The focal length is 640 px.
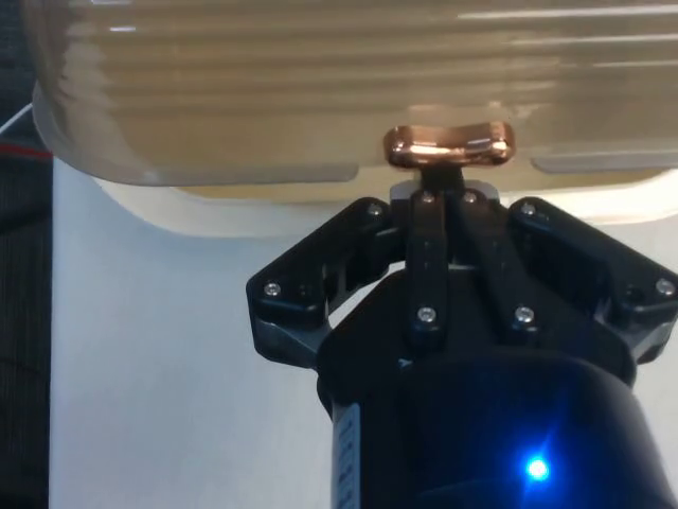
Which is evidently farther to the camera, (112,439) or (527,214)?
(112,439)

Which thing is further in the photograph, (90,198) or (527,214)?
(90,198)

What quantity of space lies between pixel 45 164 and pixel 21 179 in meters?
0.059

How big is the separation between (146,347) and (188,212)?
0.213 m

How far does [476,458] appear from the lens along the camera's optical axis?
105 mm

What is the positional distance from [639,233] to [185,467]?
0.395 metres

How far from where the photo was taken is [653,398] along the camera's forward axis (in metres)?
0.499

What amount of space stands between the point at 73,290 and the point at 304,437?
0.701ft

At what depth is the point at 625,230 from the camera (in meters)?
0.466

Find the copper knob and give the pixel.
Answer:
(448, 145)

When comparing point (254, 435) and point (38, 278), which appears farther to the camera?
point (38, 278)

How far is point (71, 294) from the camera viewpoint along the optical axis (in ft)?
1.635

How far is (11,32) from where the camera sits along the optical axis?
1.208 metres

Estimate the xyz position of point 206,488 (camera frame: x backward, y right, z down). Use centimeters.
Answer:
(-53.6, -11.2, 18.4)

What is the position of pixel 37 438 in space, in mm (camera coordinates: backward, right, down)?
(-1357, -633, 360)

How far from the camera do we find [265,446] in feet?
1.719

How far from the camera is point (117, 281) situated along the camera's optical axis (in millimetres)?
493

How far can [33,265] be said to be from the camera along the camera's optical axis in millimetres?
1271
